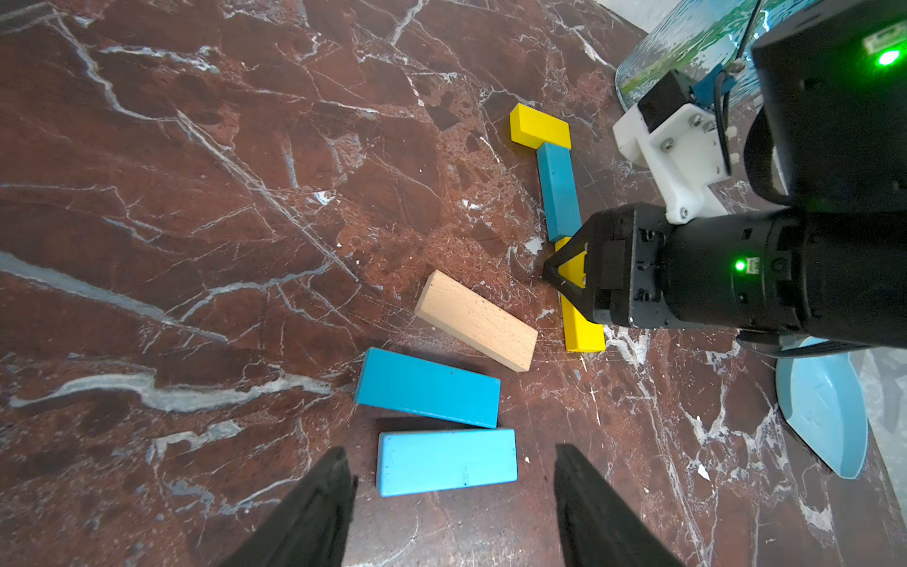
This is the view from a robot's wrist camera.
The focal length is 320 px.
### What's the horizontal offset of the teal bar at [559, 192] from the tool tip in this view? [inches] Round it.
4 inches right

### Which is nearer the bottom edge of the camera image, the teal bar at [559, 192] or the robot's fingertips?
the robot's fingertips

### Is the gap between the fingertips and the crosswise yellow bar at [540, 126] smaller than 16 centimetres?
no

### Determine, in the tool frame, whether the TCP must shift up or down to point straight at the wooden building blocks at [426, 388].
down

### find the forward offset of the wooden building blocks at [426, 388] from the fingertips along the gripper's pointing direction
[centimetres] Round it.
8 centimetres

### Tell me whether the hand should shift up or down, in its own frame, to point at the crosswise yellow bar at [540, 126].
up

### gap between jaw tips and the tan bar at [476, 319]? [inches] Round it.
5 inches

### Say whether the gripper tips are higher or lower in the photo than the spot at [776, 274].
lower

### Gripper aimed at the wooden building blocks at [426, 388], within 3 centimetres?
no

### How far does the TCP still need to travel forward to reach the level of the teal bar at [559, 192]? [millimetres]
229 millimetres

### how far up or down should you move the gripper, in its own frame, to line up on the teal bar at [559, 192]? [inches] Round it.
1 inch up

